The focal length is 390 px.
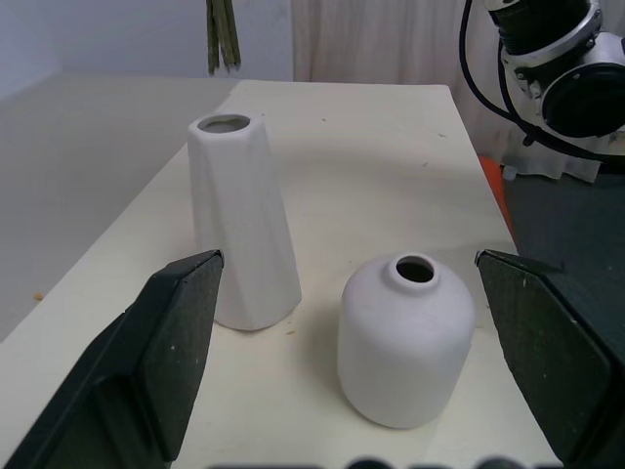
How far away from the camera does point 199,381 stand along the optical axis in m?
0.084

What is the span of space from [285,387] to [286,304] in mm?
60

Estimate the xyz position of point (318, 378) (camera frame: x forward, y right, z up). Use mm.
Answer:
(250, 4, -93)

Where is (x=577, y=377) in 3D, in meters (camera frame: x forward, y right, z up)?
(0.065, 0.046, -0.024)

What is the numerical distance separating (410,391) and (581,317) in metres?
0.155

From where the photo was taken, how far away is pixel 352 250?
1.150 feet

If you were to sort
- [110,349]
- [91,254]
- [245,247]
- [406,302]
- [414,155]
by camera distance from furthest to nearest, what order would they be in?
[414,155], [91,254], [245,247], [406,302], [110,349]

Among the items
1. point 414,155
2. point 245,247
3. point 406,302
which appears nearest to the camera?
point 406,302

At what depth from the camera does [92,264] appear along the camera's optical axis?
1.139ft

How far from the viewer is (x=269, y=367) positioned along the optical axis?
0.258 m

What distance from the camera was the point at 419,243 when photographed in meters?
0.357

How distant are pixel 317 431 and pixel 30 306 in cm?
25.5

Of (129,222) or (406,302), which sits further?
(129,222)

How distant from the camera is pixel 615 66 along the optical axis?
0.269 meters

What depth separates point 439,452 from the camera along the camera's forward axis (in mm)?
213

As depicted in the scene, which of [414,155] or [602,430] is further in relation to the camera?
[414,155]

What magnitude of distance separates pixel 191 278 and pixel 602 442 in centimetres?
7.9

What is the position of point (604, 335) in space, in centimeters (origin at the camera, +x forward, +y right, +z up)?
(6.2, 4.8, -1.6)

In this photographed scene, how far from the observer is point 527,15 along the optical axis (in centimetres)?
27.0

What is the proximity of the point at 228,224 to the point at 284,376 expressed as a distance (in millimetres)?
106

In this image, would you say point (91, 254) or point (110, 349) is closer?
point (110, 349)

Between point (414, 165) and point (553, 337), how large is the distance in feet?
1.404

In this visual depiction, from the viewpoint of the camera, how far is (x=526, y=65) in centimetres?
29.5
